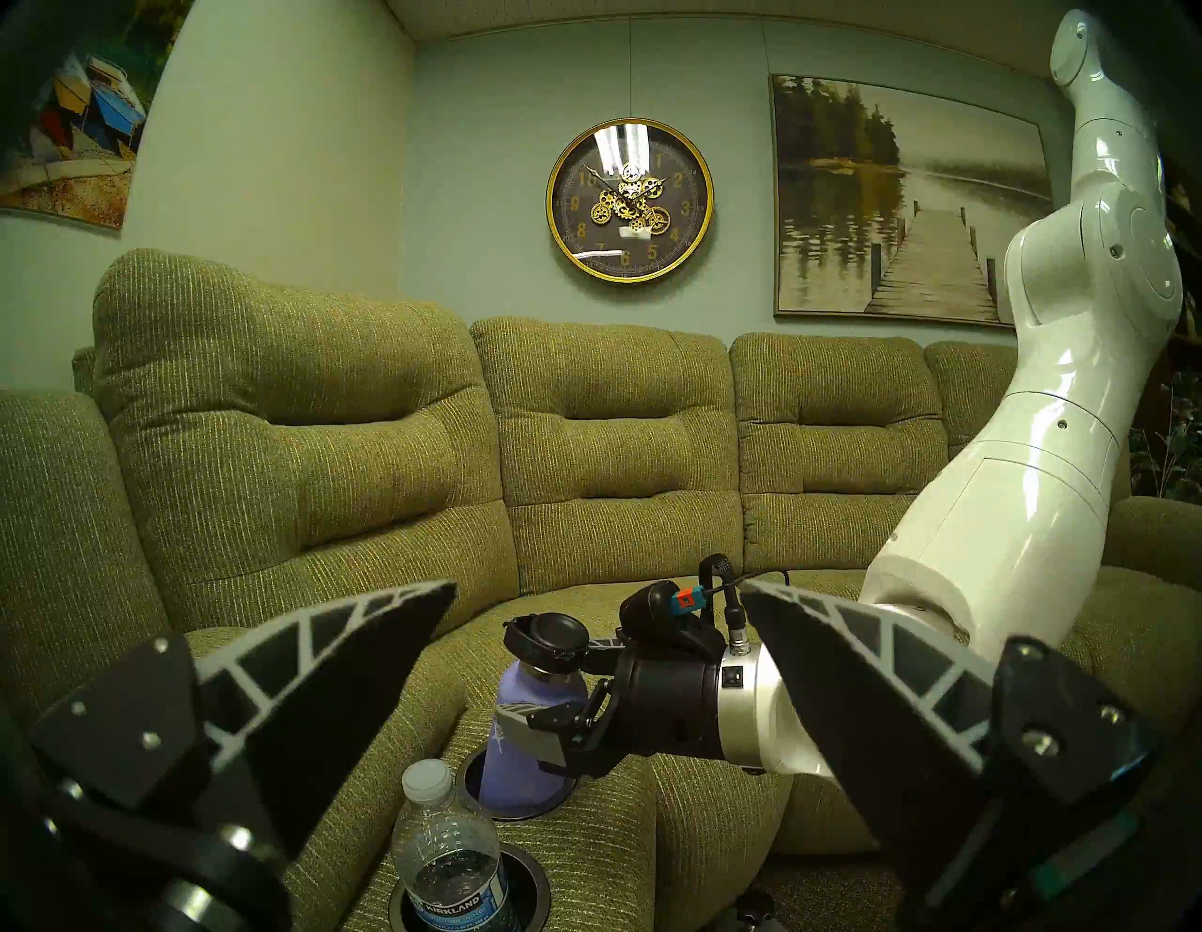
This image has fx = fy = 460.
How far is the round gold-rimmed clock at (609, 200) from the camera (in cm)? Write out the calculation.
Physical size ≈ 59.8 cm
Endpoints: (546, 200), (713, 200)
Size in the image = 713 − 546 = 167 px
Distance = focal length × physical size / size in the image = 460 × 59.8 / 167 = 164.7 cm
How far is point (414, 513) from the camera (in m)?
0.84
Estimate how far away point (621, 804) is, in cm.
35.5
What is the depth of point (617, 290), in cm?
168.2
